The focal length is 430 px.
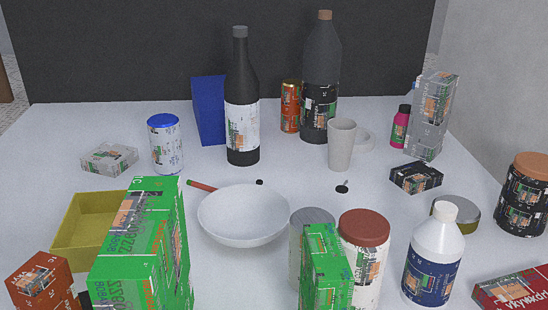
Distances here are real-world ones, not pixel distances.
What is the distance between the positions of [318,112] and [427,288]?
52.2 centimetres

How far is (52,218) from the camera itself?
80.1cm

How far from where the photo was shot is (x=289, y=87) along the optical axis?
41.20 inches

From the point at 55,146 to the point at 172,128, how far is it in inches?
14.08

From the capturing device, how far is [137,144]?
1.054 m

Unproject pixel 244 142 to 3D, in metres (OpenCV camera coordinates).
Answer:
(-0.064, -0.027, 0.938)

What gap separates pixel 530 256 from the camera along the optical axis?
28.76 inches

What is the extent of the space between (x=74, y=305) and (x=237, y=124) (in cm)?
51.7

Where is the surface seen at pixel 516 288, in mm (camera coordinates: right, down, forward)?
(354, 195, 628)

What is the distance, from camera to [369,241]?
1.785 ft

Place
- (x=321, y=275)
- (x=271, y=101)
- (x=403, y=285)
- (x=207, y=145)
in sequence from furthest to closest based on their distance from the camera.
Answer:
(x=271, y=101), (x=207, y=145), (x=403, y=285), (x=321, y=275)

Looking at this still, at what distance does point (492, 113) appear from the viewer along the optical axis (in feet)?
3.423

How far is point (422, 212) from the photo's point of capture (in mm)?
833

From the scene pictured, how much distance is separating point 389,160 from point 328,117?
17.4 cm

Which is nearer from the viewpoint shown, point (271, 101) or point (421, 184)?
point (421, 184)

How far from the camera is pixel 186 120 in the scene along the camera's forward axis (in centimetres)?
117.5

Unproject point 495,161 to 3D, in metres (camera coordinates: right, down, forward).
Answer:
(0.534, 0.015, 1.039)

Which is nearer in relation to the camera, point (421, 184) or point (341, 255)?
point (341, 255)

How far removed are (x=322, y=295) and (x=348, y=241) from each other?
4.75 inches

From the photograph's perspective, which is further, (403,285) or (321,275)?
(403,285)

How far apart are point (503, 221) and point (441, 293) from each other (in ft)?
0.863

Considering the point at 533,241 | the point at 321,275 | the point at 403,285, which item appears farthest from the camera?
the point at 533,241

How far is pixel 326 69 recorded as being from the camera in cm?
96.9
